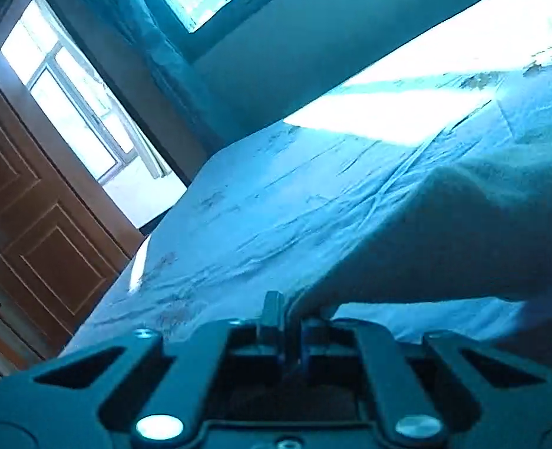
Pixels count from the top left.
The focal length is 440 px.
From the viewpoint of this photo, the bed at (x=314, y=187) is 70 cm away.
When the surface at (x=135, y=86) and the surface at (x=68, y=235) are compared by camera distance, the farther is the surface at (x=68, y=235).
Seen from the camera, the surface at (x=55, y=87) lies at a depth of 405 cm.
